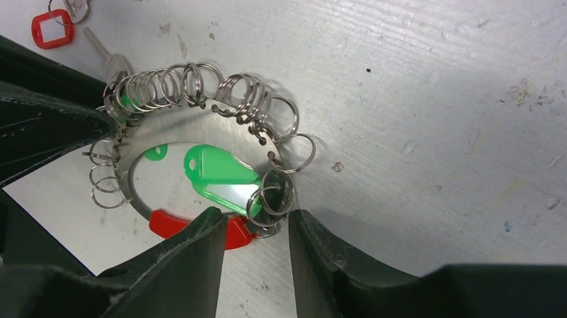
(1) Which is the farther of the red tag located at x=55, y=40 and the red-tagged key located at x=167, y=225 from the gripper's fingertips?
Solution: the red tag
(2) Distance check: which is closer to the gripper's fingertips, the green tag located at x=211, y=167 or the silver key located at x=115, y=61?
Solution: the green tag
